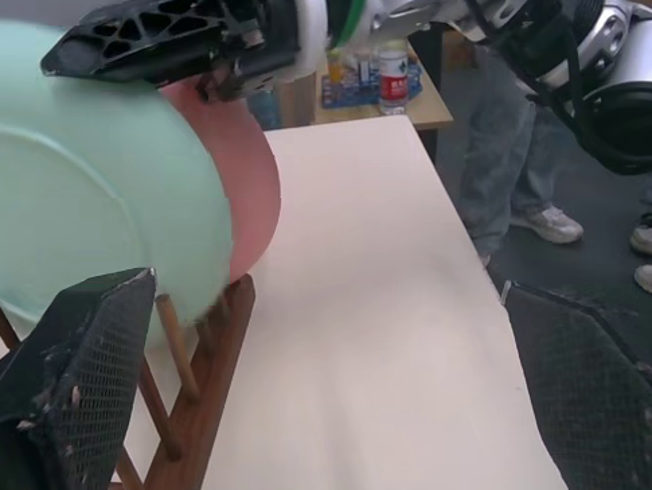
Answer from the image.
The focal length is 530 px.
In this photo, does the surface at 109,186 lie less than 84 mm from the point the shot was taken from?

No

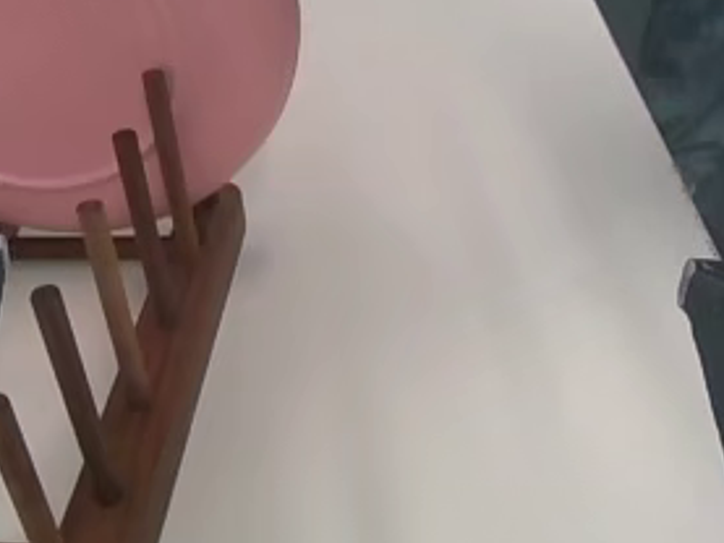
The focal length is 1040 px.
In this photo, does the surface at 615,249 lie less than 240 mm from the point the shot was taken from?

No

